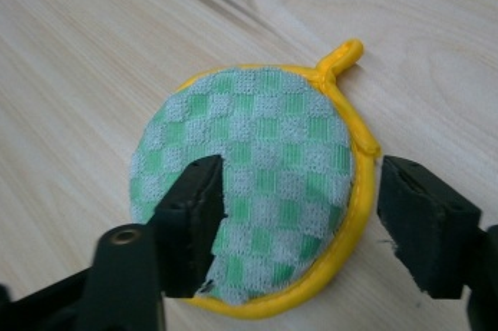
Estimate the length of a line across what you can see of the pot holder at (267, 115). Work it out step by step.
Real size ≈ 11.0 cm
Edge pixels: (233, 67), (285, 308)
Size in the image = √((285 − 233)² + (308 − 67)²) = 247 px
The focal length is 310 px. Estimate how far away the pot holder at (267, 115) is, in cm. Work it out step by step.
Depth = focal length × real size ÷ size in the image = 310 × 11.0 ÷ 247 = 13.8 cm
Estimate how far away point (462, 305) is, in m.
0.131
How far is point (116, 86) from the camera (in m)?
0.196
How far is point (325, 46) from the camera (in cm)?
17.1
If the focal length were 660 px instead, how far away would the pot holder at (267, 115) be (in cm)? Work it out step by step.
Depth = focal length × real size ÷ size in the image = 660 × 11.0 ÷ 247 = 29.4 cm
